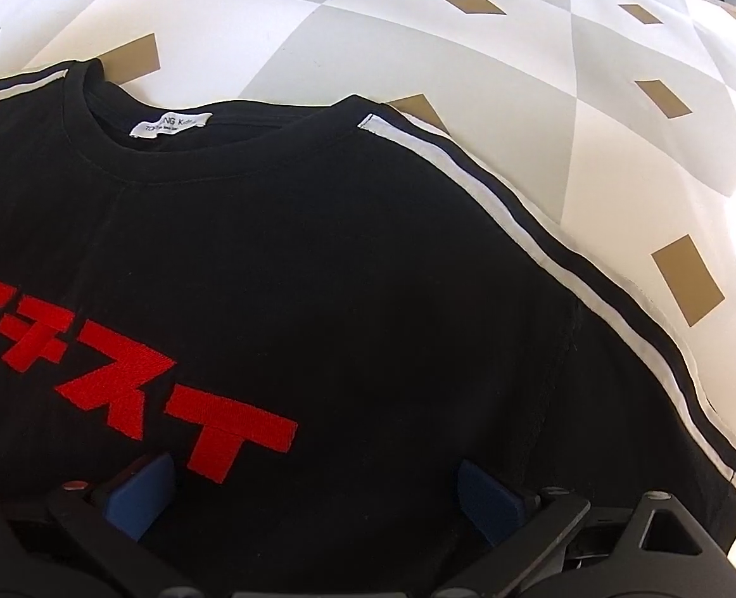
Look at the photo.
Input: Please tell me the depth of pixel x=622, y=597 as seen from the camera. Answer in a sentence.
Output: It's about 2.0 inches away.
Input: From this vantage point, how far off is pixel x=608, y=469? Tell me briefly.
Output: 6.0 inches, roughly.
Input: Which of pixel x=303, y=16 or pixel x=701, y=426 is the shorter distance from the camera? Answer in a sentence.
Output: Pretty sure it's pixel x=701, y=426.
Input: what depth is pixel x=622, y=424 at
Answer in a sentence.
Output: It's roughly 6.3 inches from the lens.
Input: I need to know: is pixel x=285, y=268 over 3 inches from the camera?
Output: yep
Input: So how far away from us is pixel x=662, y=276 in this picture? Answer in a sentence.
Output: I'd estimate 7.9 inches.
